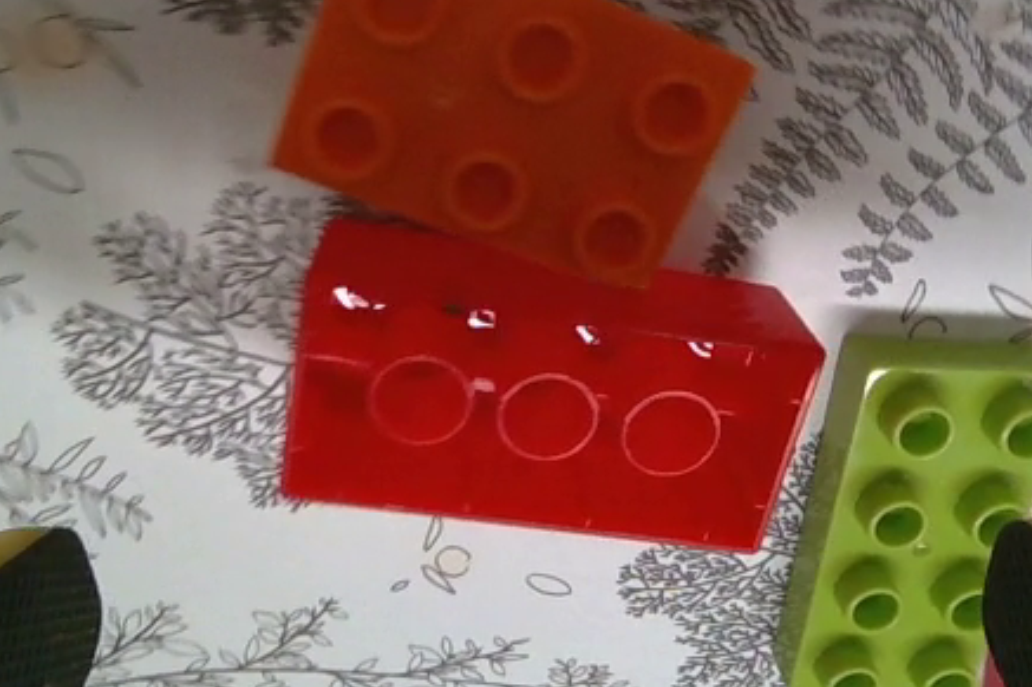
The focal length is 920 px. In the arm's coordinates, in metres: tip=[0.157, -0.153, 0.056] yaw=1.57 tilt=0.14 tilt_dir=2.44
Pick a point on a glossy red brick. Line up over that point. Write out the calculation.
Glossy red brick: pixel (549, 419)
Spot straight below the gripper: (518, 437)
Offset right in the picture: about 0.004 m
Offset up in the picture: about 0.002 m
Picture right, in the arm's axes = (cos(yaw), sin(yaw)) = (cos(1.57), sin(1.57)) = (0.001, 1.000)
Picture up, in the arm's axes = (-sin(yaw), cos(yaw)) = (-1.000, 0.001)
Move = offset right * picture right + offset up * picture up = 0.004 * (0.001, 1.000) + 0.002 * (-1.000, 0.001) = (-0.002, 0.004) m
New position = tip + move = (0.157, -0.153) + (-0.002, 0.004) = (0.155, -0.149) m
Length of the move = sqrt((-0.002)^2 + 0.004^2) = 0.004 m
Lined up already (within 0.02 m)? 0.004 < 0.02, so yes
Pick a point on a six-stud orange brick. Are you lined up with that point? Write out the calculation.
Six-stud orange brick: pixel (513, 88)
Spot straight below the gripper: (518, 437)
Offset right in the picture: about 0.001 m
Offset up in the picture: about 0.045 m
Picture right, in the arm's axes = (cos(yaw), sin(yaw)) = (cos(1.57), sin(1.57)) = (0.001, 1.000)
Picture up, in the arm's axes = (-sin(yaw), cos(yaw)) = (-1.000, 0.001)
Move = offset right * picture right + offset up * picture up = 0.001 * (0.001, 1.000) + 0.045 * (-1.000, 0.001) = (-0.045, 0.001) m
New position = tip + move = (0.157, -0.153) + (-0.045, 0.001) = (0.112, -0.152) m
Length of the move = sqrt((-0.045)^2 + 0.001^2) = 0.045 m
Lined up (within 0.02 m)? 0.045 >= 0.02, so no
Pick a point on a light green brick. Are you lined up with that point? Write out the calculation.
Light green brick: pixel (931, 515)
Spot straight below the gripper: (518, 437)
Offset right in the picture: about 0.064 m
Offset up in the picture: about -0.026 m
Picture right, in the arm's axes = (cos(yaw), sin(yaw)) = (cos(1.57), sin(1.57)) = (0.001, 1.000)
Picture up, in the arm's axes = (-sin(yaw), cos(yaw)) = (-1.000, 0.001)
Move = offset right * picture right + offset up * picture up = 0.064 * (0.001, 1.000) + (-0.026) * (-1.000, 0.001) = (0.026, 0.064) m
New position = tip + move = (0.157, -0.153) + (0.026, 0.064) = (0.183, -0.089) m
Length of the move = sqrt(0.026^2 + 0.064^2) = 0.069 m
Lined up (within 0.02 m)? 0.069 >= 0.02, so no
